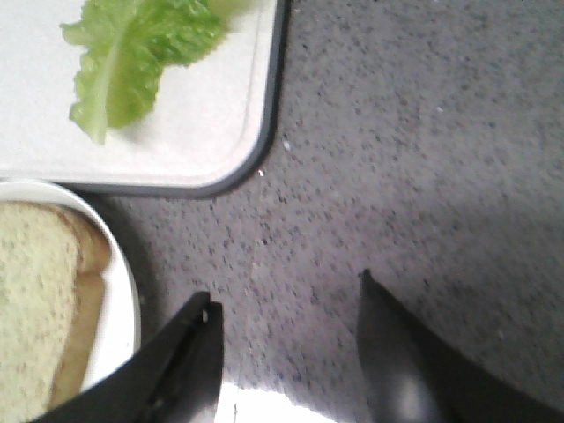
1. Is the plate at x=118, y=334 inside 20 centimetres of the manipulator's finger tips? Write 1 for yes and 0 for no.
1
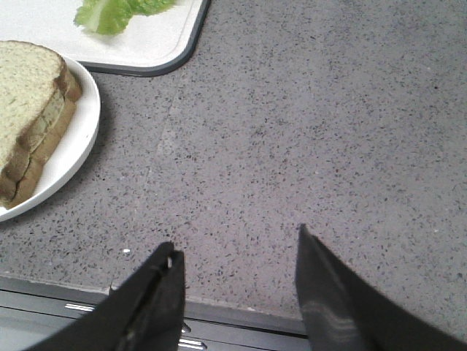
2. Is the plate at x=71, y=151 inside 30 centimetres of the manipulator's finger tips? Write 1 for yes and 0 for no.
1
